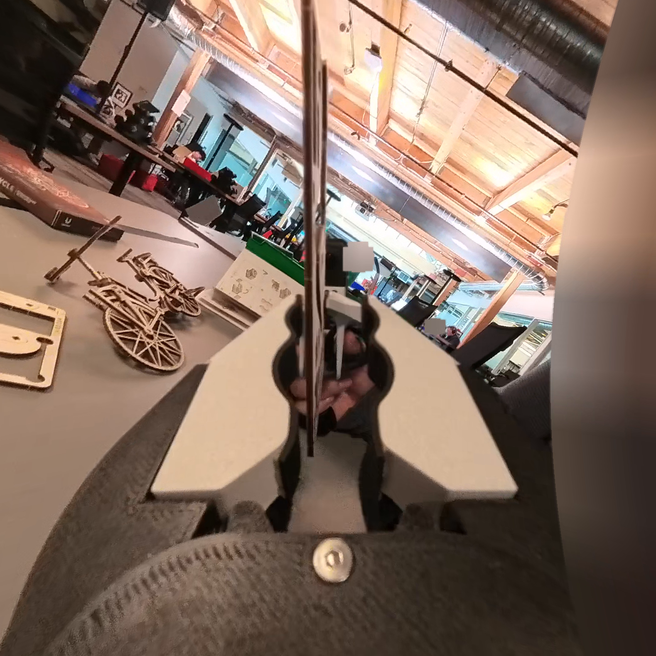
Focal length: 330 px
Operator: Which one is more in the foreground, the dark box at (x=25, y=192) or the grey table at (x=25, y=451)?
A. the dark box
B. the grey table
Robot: B
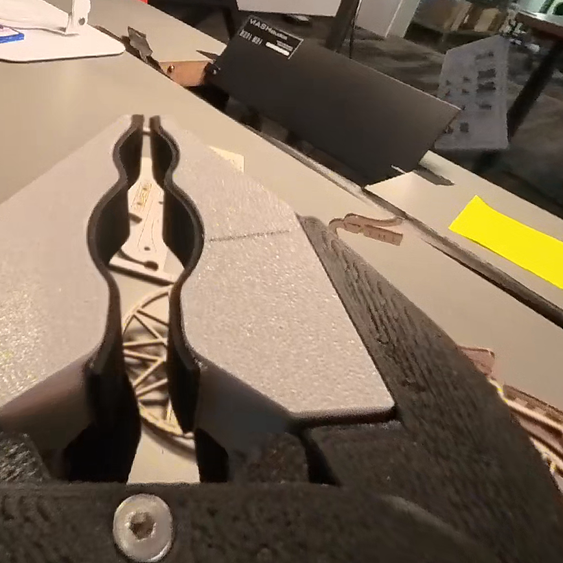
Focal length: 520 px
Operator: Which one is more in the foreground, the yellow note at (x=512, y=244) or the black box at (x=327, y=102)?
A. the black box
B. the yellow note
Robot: B
